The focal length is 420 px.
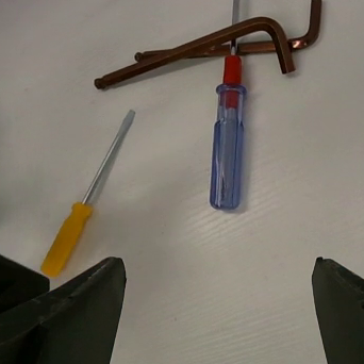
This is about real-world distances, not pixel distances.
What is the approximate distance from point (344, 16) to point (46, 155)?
0.935ft

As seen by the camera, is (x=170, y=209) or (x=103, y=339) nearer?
(x=103, y=339)

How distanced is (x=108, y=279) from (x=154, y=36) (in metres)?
0.296

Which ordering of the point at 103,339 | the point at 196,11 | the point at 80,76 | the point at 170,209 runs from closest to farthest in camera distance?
1. the point at 103,339
2. the point at 170,209
3. the point at 196,11
4. the point at 80,76

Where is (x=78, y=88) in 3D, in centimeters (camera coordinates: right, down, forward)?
(-9.6, -8.7, 40.7)

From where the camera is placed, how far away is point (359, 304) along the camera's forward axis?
3.68 inches

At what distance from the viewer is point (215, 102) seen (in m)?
0.343

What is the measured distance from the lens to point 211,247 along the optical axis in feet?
1.055

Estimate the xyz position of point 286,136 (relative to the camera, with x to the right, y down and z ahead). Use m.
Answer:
(0.079, -0.034, 0.313)

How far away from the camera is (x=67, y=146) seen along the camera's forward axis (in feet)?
1.311

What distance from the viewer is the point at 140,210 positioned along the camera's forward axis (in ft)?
1.163

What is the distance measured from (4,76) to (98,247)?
0.215 metres

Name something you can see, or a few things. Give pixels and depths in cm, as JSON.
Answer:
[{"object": "blue screwdriver", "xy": [228, 158], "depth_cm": 31.2}, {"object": "yellow screwdriver", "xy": [66, 240], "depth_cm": 36.4}]

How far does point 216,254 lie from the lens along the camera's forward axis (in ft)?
1.045

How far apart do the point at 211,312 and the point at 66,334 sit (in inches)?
9.05

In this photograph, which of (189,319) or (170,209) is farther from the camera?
(170,209)

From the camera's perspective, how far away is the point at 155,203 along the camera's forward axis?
1.146ft

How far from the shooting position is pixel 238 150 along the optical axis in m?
0.317
